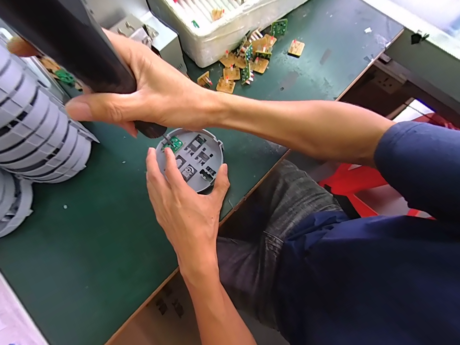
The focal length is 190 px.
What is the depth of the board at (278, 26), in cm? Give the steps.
Edges: (278, 19), (278, 36)
Real size ≈ 3.2 cm
Apparent size = 36 - 19 = 17 px
Distance from the camera = focal length × real size / apparent size = 190 × 3.2 / 17 = 35.8 cm
